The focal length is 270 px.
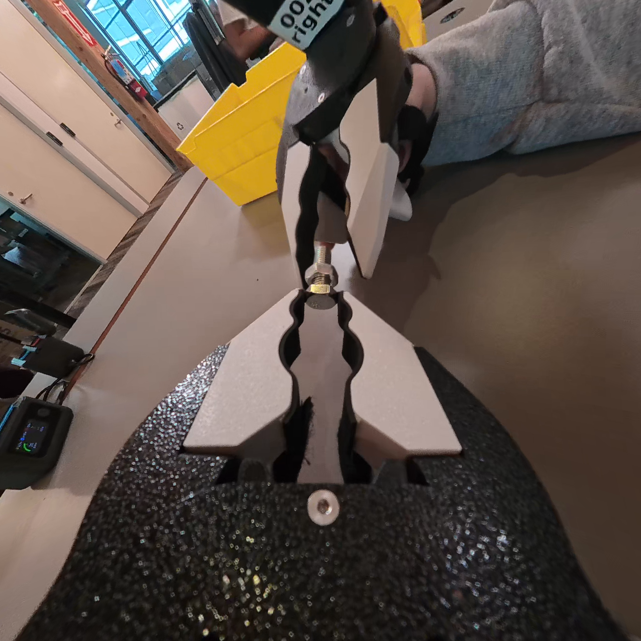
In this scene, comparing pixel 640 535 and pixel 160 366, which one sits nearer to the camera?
pixel 640 535

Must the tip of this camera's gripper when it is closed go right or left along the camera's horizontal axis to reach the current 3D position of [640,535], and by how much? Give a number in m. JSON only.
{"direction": "right", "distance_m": 0.104}

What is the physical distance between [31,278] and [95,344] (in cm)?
386.7

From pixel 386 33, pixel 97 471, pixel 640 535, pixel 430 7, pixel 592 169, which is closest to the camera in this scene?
pixel 640 535

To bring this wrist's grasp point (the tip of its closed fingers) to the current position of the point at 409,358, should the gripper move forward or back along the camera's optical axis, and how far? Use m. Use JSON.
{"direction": "back", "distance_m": 0.062}

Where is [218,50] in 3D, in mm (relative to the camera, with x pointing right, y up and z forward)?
(-591, 1561, 1554)

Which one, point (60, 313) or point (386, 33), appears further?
point (60, 313)

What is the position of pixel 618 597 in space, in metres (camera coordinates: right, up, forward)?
(0.093, -0.086, 0.083)

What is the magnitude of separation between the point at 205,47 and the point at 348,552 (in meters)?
2.384

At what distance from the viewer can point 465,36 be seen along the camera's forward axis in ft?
0.579

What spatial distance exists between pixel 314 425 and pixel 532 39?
0.270m

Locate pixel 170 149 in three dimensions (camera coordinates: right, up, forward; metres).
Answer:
(-1.716, 1.965, 3.082)

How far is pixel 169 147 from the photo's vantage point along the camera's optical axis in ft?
10.079

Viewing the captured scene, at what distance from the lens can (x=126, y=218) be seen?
12.553ft

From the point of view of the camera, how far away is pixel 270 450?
7.0 cm

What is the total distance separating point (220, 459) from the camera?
0.061m

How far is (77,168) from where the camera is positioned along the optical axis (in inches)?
134.57

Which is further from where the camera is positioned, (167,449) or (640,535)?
(640,535)

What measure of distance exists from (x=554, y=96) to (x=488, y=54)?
0.161ft

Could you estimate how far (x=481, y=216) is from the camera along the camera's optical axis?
7.38 inches

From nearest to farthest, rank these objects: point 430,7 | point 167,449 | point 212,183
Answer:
point 167,449, point 212,183, point 430,7

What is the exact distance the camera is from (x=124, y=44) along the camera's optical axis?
404.7 cm

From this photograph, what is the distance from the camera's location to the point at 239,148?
1.080ft

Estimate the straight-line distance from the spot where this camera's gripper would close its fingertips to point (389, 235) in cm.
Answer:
10.5

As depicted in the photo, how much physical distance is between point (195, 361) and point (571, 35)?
34.8 cm

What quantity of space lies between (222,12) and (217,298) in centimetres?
201.8

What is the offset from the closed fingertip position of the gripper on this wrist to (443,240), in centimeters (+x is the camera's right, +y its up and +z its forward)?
(8.8, 4.2, 4.1)
